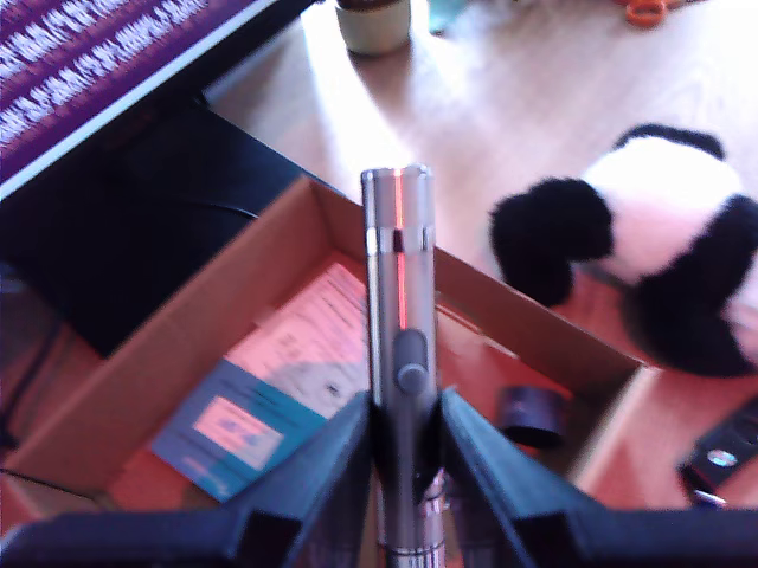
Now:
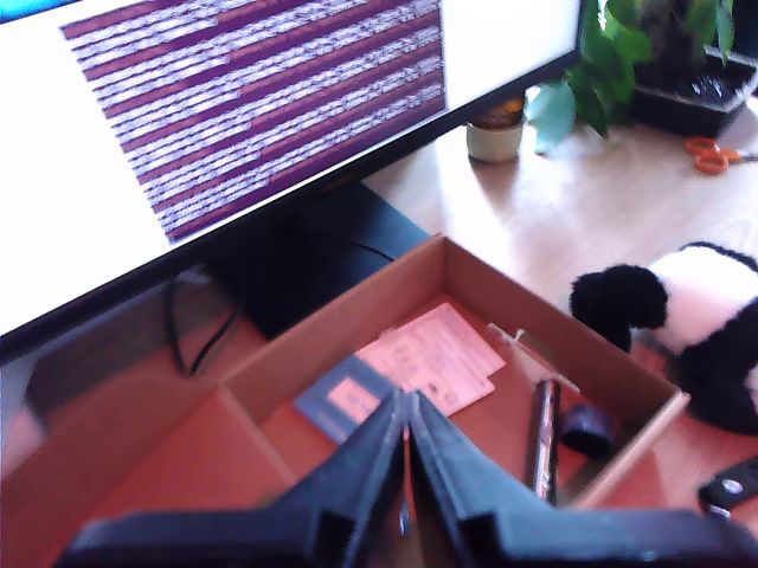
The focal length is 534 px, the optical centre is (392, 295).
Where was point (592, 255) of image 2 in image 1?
[514, 163]
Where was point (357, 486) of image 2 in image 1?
on the gripper
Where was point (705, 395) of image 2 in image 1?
[673, 339]
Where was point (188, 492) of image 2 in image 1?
out of view
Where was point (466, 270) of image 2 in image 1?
[349, 222]
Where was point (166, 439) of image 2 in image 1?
out of view
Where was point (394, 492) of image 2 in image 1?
on the gripper
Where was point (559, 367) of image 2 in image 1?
[488, 331]
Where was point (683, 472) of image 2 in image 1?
[657, 445]
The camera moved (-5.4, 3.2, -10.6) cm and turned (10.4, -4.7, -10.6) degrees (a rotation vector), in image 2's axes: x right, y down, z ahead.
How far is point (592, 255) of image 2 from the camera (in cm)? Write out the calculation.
In image 1: (514, 163)
Lens distortion: small
With the camera's turn undone = (514, 163) rotated by (-10.4, 4.7, 10.6) degrees = (571, 289)
Disparity in y = 289 - 255 = 34 px
Pixels from centre = 289 - 295 = -6 px
Depth = (focal length × move down - pixels from centre × move ahead) / disparity = (534 × 3.2 - (-6) × (-10.6)) / 34 = (1708.8 - 63.6) / 34 = 1645.2 / 34 = 48.4 cm
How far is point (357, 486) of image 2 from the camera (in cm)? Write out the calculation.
In image 1: it moves with the camera, so can't triangulate
Estimated depth ≈ 8.6 cm
